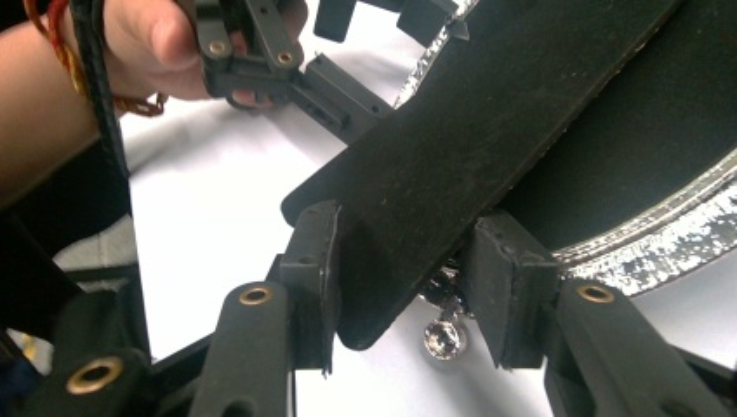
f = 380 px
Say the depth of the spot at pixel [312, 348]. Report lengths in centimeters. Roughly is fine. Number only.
7
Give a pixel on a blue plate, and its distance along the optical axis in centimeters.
Not in this picture
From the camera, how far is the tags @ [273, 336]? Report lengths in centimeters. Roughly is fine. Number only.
Not in this picture
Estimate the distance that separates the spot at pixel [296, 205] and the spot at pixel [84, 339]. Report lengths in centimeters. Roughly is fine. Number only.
26
